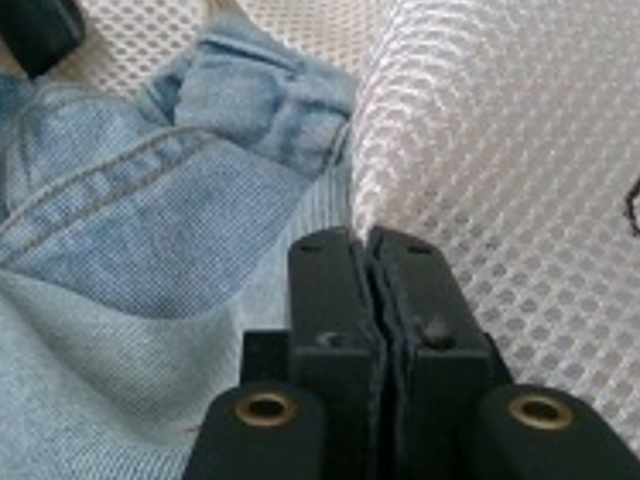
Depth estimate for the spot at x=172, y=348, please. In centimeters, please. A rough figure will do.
20 cm
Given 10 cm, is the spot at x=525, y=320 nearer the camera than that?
no
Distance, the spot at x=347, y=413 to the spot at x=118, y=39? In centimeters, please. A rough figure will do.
19 cm
